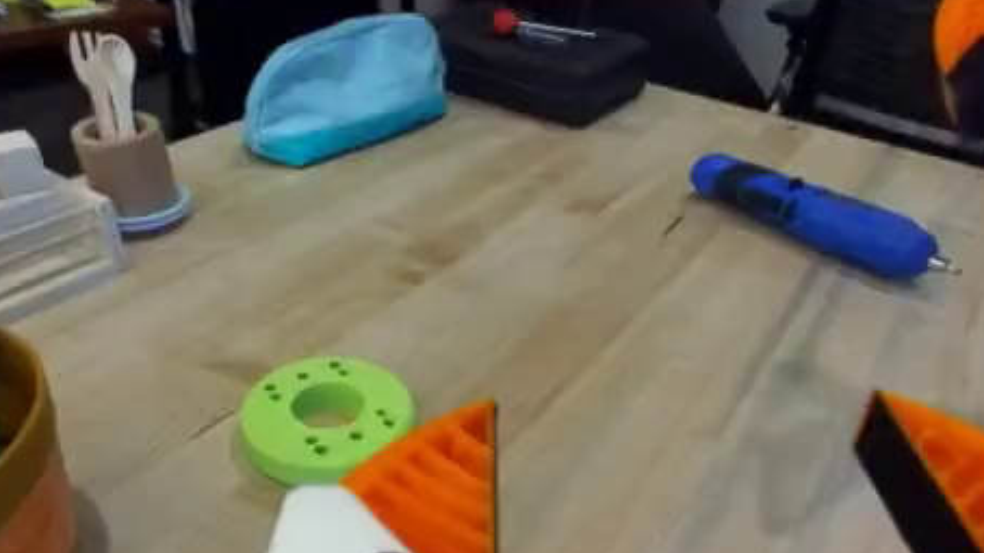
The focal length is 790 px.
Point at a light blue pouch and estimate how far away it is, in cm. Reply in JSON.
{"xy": [347, 87], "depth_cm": 69.8}
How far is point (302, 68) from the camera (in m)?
0.659
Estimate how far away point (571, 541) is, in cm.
37.4
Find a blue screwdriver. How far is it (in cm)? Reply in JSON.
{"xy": [848, 228], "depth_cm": 59.1}
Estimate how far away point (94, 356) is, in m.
0.458
